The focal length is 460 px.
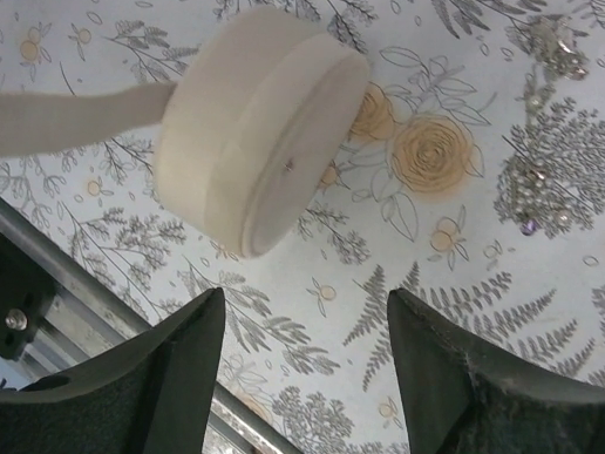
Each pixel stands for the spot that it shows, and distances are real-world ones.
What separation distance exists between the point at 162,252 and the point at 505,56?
8.43 inches

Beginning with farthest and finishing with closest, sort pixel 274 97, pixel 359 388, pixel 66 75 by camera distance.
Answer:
pixel 66 75
pixel 359 388
pixel 274 97

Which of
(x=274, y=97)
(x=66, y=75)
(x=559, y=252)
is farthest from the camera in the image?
(x=66, y=75)

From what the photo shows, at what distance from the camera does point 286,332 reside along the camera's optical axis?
263 mm

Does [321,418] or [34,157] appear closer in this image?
[321,418]

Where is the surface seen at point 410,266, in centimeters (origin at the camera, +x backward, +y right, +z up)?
(-23.9, 5.7, -2.1)

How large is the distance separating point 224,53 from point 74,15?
0.171 m

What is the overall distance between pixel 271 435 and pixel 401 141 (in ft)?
0.618

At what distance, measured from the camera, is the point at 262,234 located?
19.1cm

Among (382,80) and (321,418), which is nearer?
(382,80)

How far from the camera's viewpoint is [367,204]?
241 millimetres

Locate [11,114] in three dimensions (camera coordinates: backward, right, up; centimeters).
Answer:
(-10.2, -6.4, 2.5)

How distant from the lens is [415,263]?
9.37 inches

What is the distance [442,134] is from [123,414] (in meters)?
0.199

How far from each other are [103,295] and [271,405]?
12.9 cm

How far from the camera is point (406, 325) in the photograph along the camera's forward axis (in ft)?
0.407

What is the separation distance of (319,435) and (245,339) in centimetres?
7.1

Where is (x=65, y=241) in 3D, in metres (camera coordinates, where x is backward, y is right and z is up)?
(-0.299, -0.154, -0.009)

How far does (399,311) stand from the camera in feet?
0.439

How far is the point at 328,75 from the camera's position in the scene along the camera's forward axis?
0.162m

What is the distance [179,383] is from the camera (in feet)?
0.322

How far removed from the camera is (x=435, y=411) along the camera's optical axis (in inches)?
3.74

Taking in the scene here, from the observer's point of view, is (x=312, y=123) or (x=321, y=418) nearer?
(x=312, y=123)
